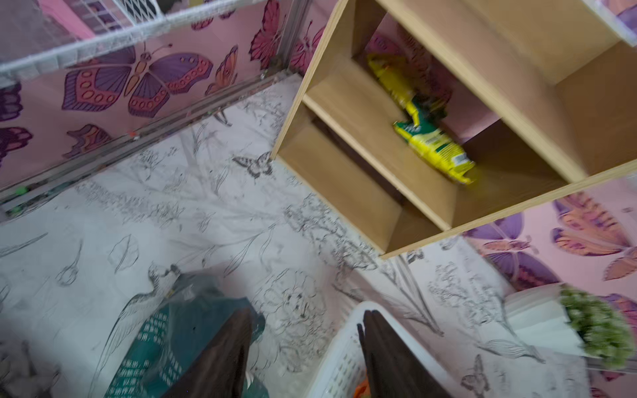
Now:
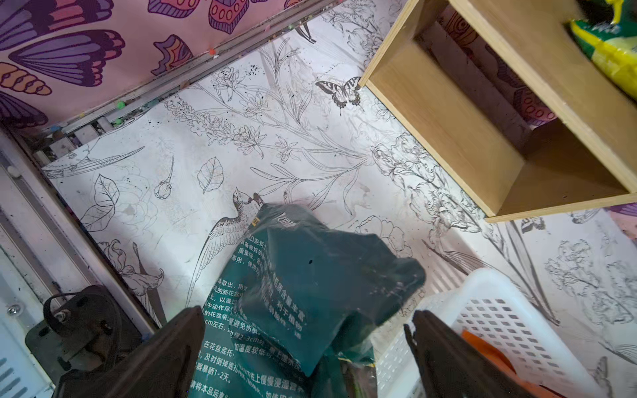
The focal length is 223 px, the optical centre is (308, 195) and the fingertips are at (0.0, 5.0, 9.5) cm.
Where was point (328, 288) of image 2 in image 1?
[203, 347]
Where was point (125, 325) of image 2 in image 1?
out of view
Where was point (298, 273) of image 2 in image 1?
[185, 340]
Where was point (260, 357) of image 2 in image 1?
out of view
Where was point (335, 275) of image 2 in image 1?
[210, 336]
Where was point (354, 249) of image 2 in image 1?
[228, 312]
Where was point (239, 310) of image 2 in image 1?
[140, 388]
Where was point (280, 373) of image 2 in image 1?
out of view
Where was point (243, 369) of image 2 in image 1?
out of view
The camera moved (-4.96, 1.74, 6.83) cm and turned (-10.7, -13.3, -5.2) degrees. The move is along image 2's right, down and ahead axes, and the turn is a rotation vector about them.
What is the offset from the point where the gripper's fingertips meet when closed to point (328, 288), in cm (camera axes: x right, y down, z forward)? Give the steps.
Same point in image 1: (203, 347)
Lens distortion: small
Corrected for the turn = (203, 347) rotated by (10.7, 13.3, 5.2) degrees = (258, 278)
Disparity in x = 258 - 328 = -70 px
Pixels from centre = 258 - 308 = -50 px
Depth = (focal length * move right - pixels from centre * move ahead) / disparity = (223 * (-4.96) - (-50) * 6.83) / (-70) = (-1106.08 - (-341.5)) / (-70) = -764.58 / (-70) = 10.9 cm
Right of the camera ≈ 1.0 cm
Down from the camera ≈ 4.3 cm
From the fingertips = (right, down, depth) - fingertips = (1.0, 4.3, 10.9) - (0.0, 5.0, 9.5) = (1.0, -0.7, 1.4) cm
Between the fingers? no
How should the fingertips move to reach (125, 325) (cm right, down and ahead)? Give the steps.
Same point in image 1: out of view, so can't triangulate
Depth ≈ 23.7 cm
Right of the camera ≈ -19.4 cm
Down from the camera ≈ 13.0 cm
From the fingertips = (right, down, depth) - fingertips = (-19.4, 13.0, 23.7) - (0.0, 5.0, 9.5) = (-19.4, 8.0, 14.2) cm
Between the fingers? no
